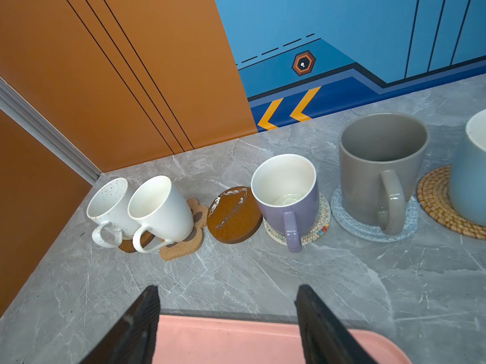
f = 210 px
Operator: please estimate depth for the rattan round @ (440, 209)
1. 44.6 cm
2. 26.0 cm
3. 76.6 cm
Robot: 2
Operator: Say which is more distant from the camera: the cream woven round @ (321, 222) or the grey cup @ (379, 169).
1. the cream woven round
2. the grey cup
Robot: 1
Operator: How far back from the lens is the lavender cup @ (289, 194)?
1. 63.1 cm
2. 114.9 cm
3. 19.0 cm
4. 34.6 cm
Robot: 4
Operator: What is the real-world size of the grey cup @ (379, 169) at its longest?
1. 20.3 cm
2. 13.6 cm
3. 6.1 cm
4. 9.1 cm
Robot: 2
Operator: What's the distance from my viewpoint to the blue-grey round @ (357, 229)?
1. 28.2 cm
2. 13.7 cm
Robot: 1
